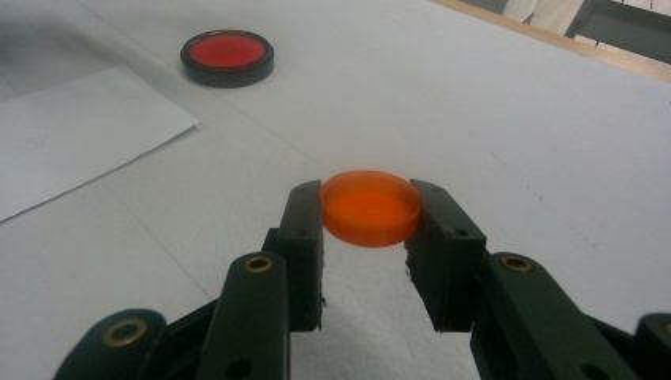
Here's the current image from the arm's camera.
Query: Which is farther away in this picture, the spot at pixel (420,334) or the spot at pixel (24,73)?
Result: spot at pixel (24,73)
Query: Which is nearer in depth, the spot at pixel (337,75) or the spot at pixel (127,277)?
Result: spot at pixel (127,277)
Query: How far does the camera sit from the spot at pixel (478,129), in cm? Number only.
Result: 23.6
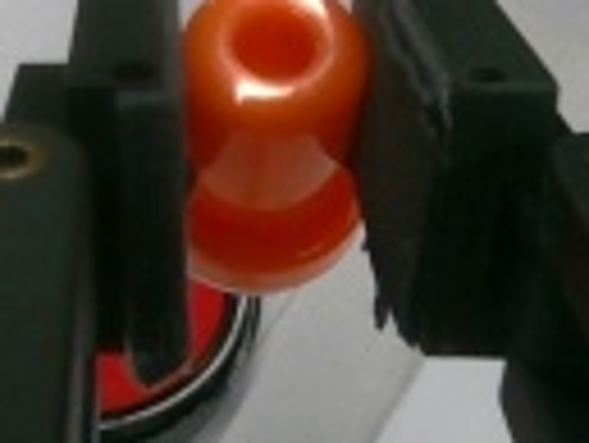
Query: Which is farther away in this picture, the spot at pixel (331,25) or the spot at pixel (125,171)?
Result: spot at pixel (331,25)
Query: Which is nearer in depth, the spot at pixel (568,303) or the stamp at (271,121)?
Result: spot at pixel (568,303)
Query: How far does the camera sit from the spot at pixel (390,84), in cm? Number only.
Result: 9.5
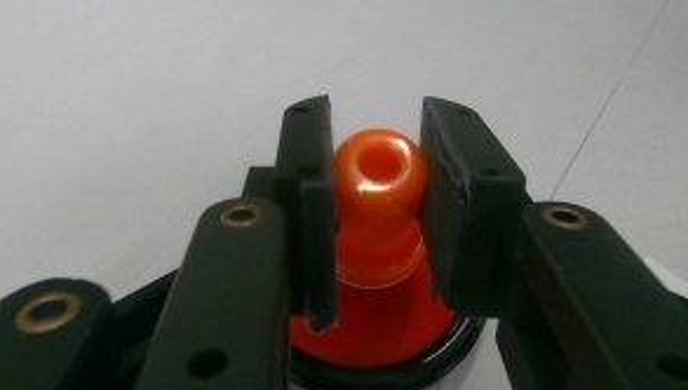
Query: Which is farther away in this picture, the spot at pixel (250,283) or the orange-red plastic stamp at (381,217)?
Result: orange-red plastic stamp at (381,217)
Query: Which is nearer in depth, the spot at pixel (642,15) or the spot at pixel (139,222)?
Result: spot at pixel (139,222)
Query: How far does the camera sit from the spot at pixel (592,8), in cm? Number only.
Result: 22.1
